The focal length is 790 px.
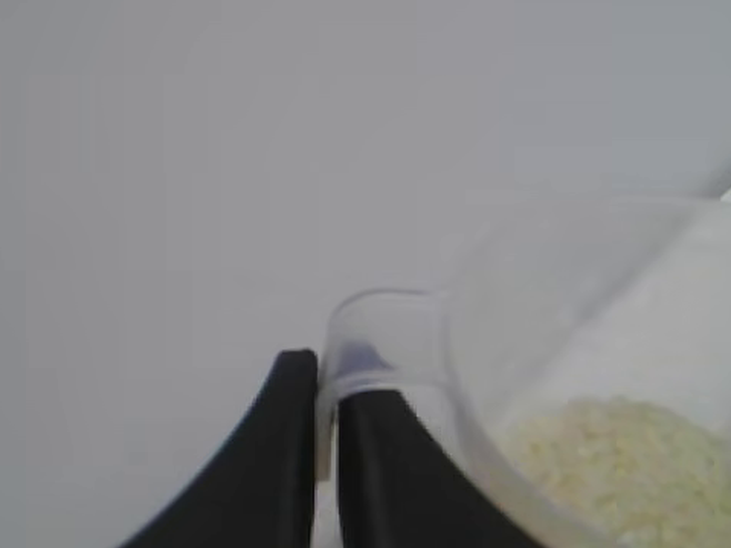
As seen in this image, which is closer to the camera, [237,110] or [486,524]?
[486,524]

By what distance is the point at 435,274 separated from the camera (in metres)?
0.388

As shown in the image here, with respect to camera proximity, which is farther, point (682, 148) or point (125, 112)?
point (682, 148)

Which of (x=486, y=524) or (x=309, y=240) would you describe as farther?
(x=309, y=240)

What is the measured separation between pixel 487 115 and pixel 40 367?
23.3 cm

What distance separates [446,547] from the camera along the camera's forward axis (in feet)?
0.240

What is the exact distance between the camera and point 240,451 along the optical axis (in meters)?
0.091

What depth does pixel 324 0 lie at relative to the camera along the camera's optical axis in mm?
362

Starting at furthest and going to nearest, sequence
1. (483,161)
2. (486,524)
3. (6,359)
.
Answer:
(483,161)
(6,359)
(486,524)

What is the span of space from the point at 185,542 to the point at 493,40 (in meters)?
0.350

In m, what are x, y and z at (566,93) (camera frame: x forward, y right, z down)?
(0.393, 0.100, -0.090)

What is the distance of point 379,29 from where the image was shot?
14.54 inches

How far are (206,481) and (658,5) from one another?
1.295ft

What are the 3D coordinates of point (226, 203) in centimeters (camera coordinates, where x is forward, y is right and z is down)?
(34.3, -6.1, -3.1)

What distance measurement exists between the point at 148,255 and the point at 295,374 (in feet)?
0.780

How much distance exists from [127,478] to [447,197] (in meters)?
0.193

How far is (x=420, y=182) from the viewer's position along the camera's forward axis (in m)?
0.381

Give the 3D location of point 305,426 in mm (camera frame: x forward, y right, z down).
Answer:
(97, -7, 19)

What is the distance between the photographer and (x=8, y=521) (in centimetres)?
31.5

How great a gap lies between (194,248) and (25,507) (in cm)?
12.3

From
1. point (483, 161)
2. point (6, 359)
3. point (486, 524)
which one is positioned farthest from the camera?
point (483, 161)

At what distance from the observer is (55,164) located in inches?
12.96

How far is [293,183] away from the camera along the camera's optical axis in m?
0.357
